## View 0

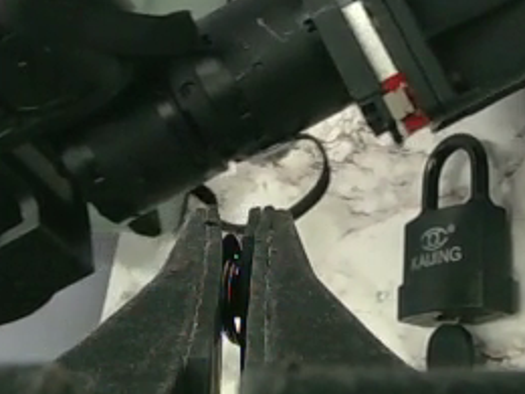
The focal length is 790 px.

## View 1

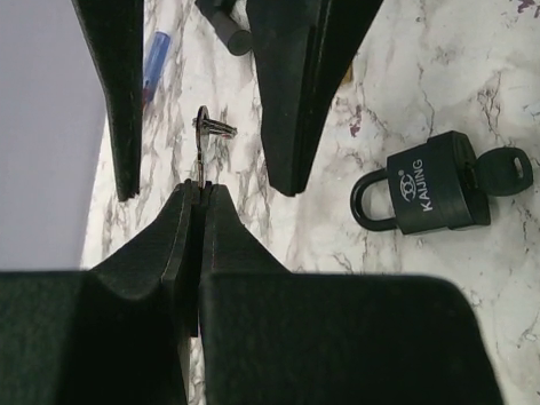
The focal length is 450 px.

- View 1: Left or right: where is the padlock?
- right
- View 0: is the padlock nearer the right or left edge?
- right
